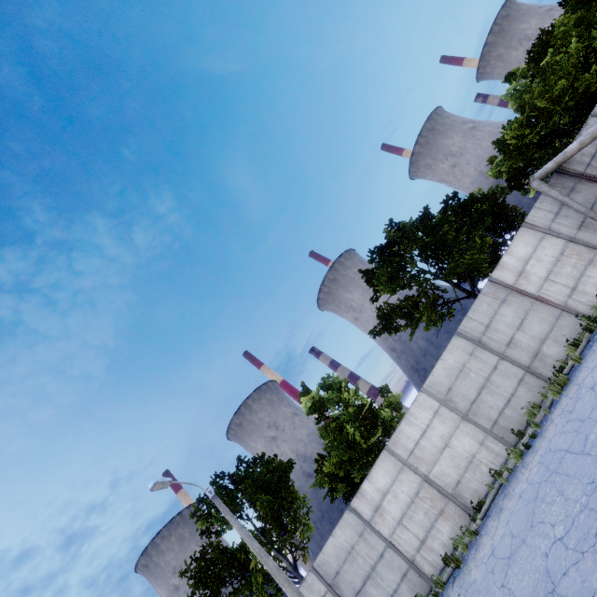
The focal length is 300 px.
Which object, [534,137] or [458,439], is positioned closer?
[458,439]

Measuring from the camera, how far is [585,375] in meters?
9.52

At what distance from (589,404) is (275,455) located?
17.3 m

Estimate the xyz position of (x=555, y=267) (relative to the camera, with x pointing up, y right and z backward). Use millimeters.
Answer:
(1309, 10768, -12508)

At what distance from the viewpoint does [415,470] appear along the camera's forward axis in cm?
1209

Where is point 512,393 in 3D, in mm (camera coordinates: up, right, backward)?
(-3727, 8427, -11750)

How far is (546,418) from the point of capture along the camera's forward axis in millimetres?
10328

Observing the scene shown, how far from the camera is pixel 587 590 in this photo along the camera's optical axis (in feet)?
17.1

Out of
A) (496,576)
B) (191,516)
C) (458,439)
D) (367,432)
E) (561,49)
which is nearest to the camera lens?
(496,576)

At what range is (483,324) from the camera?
42.3 ft

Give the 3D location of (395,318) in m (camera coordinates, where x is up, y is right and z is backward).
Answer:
(-1.18, 5.75, -17.59)

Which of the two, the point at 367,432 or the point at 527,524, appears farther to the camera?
the point at 367,432

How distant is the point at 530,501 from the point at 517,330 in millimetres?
6449

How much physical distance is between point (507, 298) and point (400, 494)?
9335 mm

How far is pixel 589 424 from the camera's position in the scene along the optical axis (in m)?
7.86

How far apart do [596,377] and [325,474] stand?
1325 cm

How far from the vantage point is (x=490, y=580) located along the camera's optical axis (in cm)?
796

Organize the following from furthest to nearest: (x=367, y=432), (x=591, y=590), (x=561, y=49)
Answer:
1. (x=561, y=49)
2. (x=367, y=432)
3. (x=591, y=590)

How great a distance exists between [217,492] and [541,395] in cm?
1623

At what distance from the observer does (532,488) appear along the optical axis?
8.63m

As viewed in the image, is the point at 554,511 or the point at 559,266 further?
the point at 559,266

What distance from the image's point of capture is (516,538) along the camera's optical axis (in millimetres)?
7953

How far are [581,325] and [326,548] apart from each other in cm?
1322
